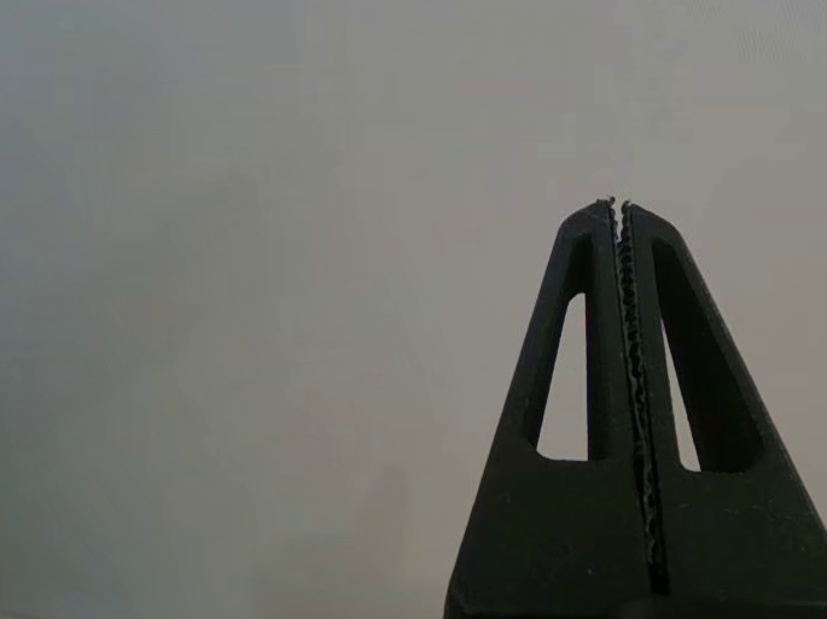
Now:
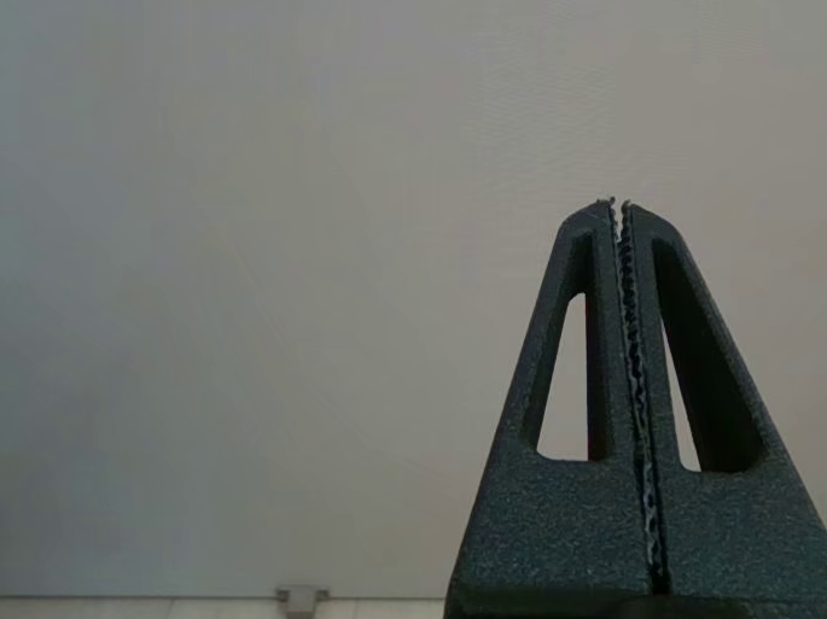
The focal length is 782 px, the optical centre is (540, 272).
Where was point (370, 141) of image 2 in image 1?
[424, 374]
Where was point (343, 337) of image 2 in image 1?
[366, 516]
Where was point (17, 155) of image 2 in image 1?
[34, 303]
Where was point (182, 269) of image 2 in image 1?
[202, 429]
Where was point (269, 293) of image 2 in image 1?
[292, 468]
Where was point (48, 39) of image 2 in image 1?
[74, 213]
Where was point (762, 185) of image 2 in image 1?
out of view
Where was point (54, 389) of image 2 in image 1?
[62, 487]
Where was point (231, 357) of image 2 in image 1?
[244, 505]
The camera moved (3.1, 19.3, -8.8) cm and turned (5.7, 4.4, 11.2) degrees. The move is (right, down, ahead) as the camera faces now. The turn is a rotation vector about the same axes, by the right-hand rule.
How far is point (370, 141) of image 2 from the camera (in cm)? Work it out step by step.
Same point in image 1: (424, 374)
Lens distortion: small
With the camera's turn undone = (424, 374) rotated by (-5.7, -4.4, -11.2) degrees = (390, 483)
Shift in y = 483 − 141 = 342 px
Pixels from centre = 483 − 272 = 211 px
Depth = (focal length × move down − pixels from centre × move ahead) / shift = (782 × 19.3 − 211 × (-8.8)) / 342 = (15092.6 − (-1856.8)) / 342 = 16949.4 / 342 = 49.6 cm
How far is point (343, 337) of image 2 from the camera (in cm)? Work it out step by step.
Same point in image 1: (366, 516)
Lens distortion: small
With the camera's turn undone = (366, 516) rotated by (-5.7, -4.4, -11.2) degrees = (356, 647)
Shift in y = 647 − 337 = 310 px
Pixels from centre = 647 − 272 = 375 px
Depth = (focal length × move down − pixels from centre × move ahead) / shift = (782 × 19.3 − 375 × (-8.8)) / 310 = (15092.6 − (-3300)) / 310 = 18392.6 / 310 = 59.3 cm
